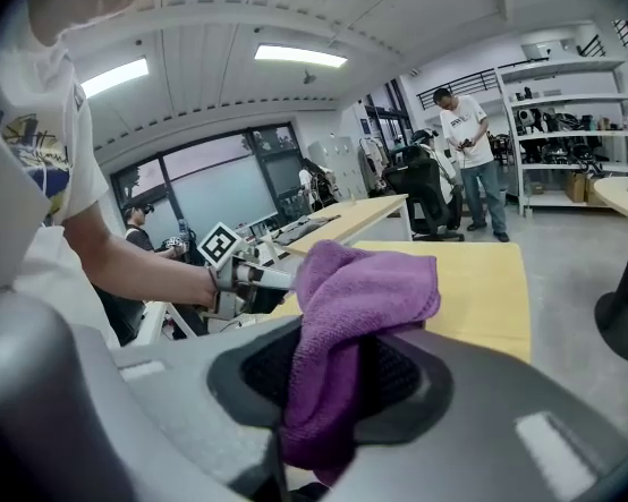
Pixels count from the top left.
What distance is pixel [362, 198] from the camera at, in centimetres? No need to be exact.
Roughly 351 centimetres from the viewpoint.
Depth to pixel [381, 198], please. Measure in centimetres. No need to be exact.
135 centimetres from the camera.
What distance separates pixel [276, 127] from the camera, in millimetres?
Its depth is about 3066 millimetres.
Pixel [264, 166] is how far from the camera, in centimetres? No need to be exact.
The depth is 308 centimetres.
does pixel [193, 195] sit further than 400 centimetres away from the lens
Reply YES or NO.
NO
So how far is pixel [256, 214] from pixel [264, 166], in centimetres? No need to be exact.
About 97 centimetres apart.
